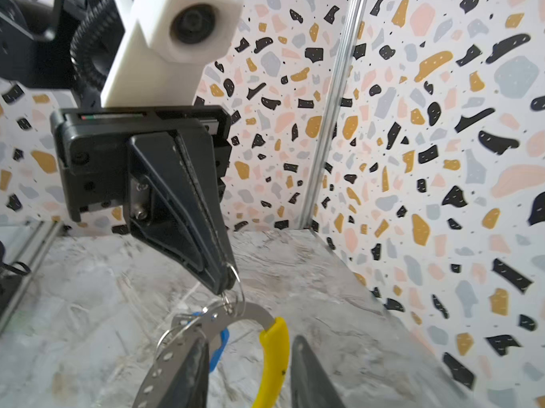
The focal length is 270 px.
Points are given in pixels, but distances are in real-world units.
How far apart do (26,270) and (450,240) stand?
0.815m

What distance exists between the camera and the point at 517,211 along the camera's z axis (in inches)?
17.86

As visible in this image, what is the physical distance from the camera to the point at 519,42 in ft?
1.473

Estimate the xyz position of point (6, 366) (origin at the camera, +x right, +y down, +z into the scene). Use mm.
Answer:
(-376, 215, 353)

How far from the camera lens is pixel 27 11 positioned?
170 mm

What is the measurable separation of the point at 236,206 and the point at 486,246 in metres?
0.610

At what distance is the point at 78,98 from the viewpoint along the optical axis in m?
0.182

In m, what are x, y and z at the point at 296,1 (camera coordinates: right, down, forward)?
(0.061, -0.496, 0.695)

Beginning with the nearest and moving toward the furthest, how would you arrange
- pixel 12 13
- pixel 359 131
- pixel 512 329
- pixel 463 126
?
pixel 12 13 < pixel 512 329 < pixel 463 126 < pixel 359 131

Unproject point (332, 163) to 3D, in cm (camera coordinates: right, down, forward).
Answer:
(18.3, -11.9, 85.7)

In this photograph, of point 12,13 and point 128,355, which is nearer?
point 12,13

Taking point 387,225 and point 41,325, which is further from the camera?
point 387,225

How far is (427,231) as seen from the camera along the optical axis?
1.919ft

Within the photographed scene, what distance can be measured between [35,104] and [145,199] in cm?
65.9

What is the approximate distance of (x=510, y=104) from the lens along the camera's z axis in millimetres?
461

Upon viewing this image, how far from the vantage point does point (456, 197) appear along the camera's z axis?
534mm

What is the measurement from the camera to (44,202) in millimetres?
643

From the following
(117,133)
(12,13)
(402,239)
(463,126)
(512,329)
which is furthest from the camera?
(402,239)

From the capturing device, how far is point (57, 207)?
65.9 cm

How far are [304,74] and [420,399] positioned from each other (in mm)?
730

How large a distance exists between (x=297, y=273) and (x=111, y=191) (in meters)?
0.585

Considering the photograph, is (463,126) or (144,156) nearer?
(144,156)

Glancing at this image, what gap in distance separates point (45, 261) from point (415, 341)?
787mm
